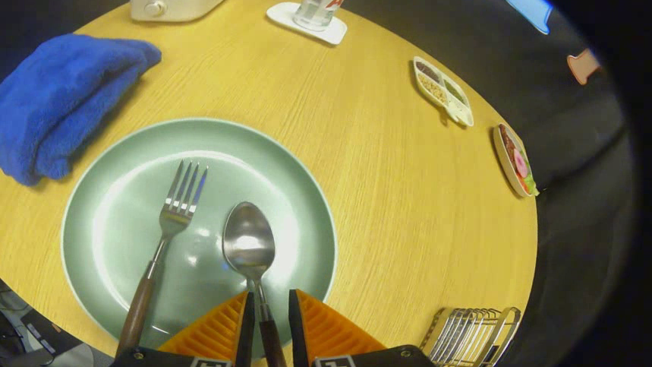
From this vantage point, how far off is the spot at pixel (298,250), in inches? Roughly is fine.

8 in

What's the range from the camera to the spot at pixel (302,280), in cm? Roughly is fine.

19 cm

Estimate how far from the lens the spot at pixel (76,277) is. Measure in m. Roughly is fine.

0.09 m

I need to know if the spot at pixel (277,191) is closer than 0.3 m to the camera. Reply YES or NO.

YES

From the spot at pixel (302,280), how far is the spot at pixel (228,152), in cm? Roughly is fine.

15 cm

